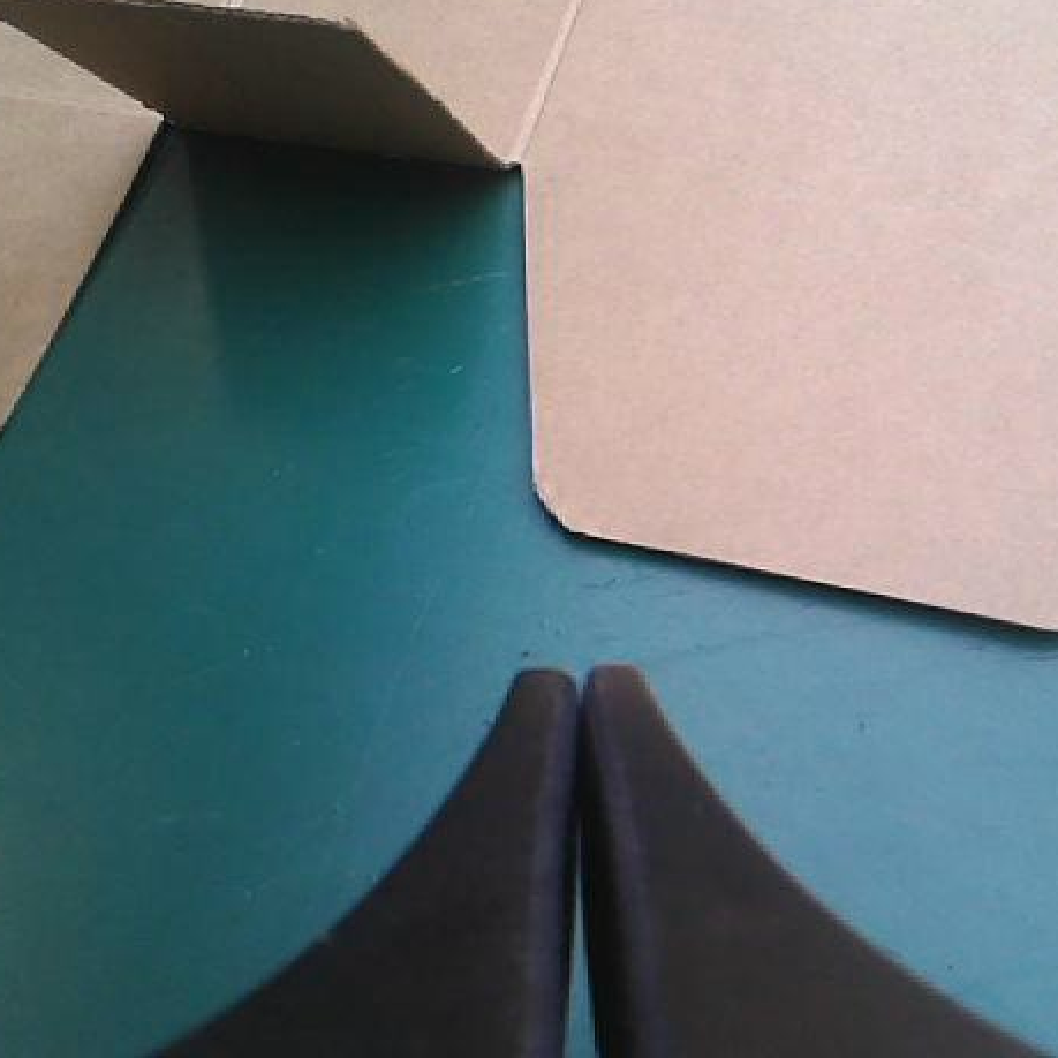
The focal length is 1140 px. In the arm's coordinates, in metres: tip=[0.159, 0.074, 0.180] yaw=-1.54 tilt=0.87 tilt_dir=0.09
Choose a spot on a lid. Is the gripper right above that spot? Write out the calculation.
Lid: at (907, 250)
Going straight down, the gripper lands at: (593, 890)
Gap right in the picture ≈ 0.074 m
Gap up in the picture ≈ 0.140 m
Picture right, in the arm's axes = (cos(yaw), sin(yaw)) = (cos(-1.54), sin(-1.54)) = (0.031, -1.000)
Picture up, in the arm's axes = (-sin(yaw), cos(yaw)) = (1.000, 0.031)
Move = gap right × picture right + gap up × picture up = 0.074 × (0.031, -1.000) + 0.140 × (1.000, 0.031) = (0.142, -0.070) m
New position = tip + move = (0.159, 0.074) + (0.142, -0.070) = (0.301, 0.004) m
Length of the move = √(0.142² + (-0.070)²) = 0.158 m
Lined up (within 0.02 m)? 0.158 ≥ 0.02, so no
